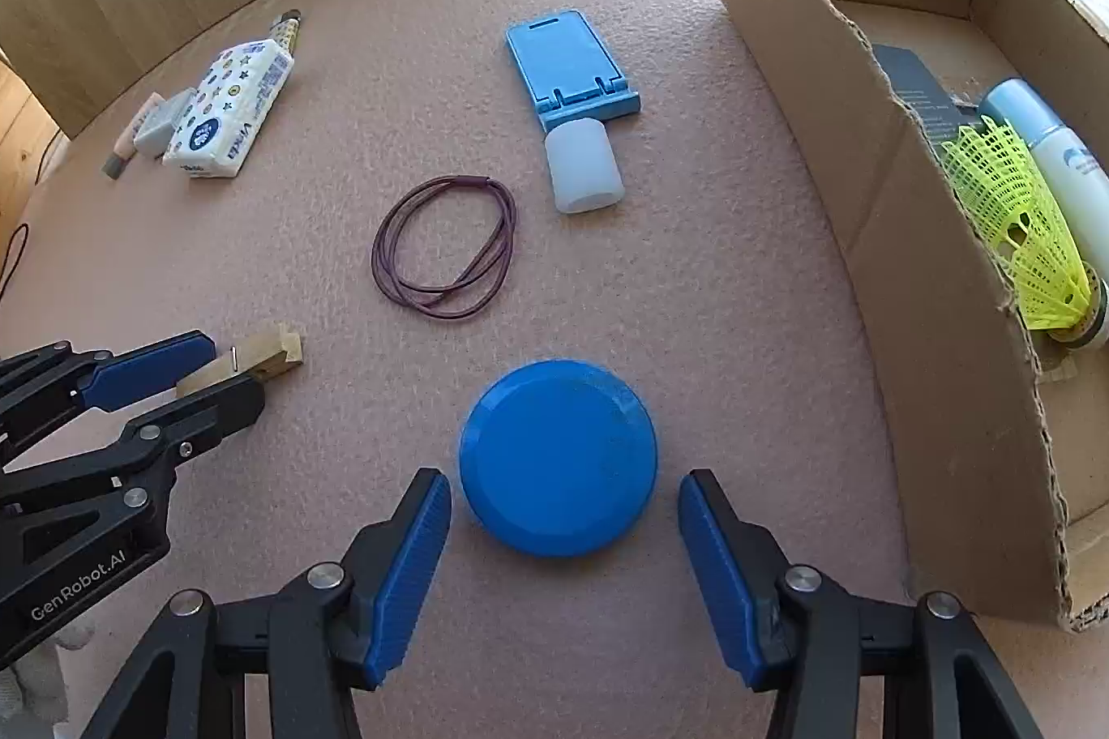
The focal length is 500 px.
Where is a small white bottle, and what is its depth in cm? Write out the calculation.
Pixel: (584, 177)
Edge pixels: (550, 173), (614, 157)
Apparent size = sqrt((614 - 550)**2 + (173 - 157)**2) = 66 px
Physical size ~ 2.1 cm
Distance from the camera = focal length * physical size / apparent size = 500 * 2.1 / 66 = 15.9 cm
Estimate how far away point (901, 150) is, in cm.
8.1
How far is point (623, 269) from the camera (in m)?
0.147
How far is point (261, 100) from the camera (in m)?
0.198
